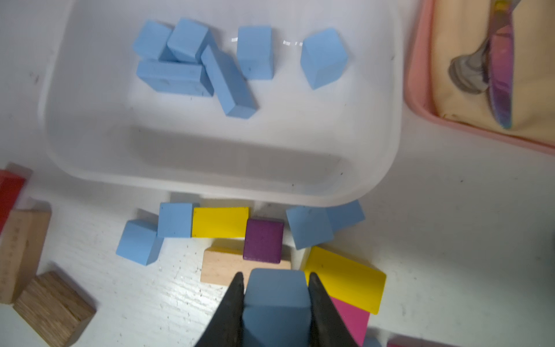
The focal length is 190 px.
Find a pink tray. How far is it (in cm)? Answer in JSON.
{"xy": [419, 100], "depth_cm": 18.6}
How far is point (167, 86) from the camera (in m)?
0.19
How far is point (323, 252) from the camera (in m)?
0.15
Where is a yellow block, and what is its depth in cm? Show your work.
Position in the image: (355, 283)
Opposite edges: (306, 264), (382, 295)
Span in pixels = sqrt((382 - 306)^2 + (295 - 264)^2) = 82 px
Real span: about 5.8 cm
Distance = focal length * real span / span in pixels = 190 * 5.8 / 82 = 13.4 cm
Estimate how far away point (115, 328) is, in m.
0.18
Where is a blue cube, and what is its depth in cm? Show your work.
Position in the image: (139, 246)
Opposite edges: (122, 235), (160, 248)
Span in pixels = sqrt((160 - 122)^2 + (248 - 235)^2) = 40 px
Real span: about 3.4 cm
Distance = focal length * real span / span in pixels = 190 * 3.4 / 40 = 16.1 cm
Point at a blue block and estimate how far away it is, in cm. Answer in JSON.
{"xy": [324, 54], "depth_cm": 16.6}
